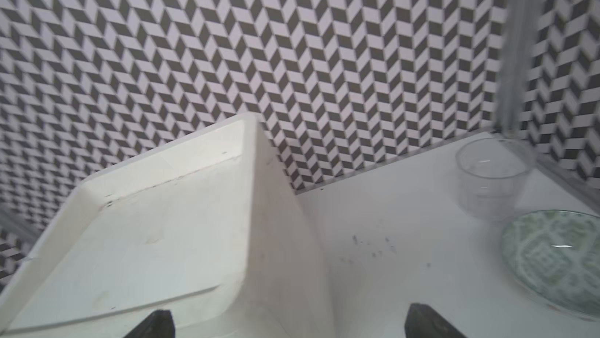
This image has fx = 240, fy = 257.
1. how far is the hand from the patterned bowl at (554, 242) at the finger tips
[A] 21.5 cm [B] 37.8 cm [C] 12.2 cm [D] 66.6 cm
[B]
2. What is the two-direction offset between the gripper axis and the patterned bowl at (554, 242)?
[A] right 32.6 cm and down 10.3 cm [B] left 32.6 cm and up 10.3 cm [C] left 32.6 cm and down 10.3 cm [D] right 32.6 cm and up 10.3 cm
[A]
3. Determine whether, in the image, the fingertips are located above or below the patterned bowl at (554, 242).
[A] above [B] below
[B]
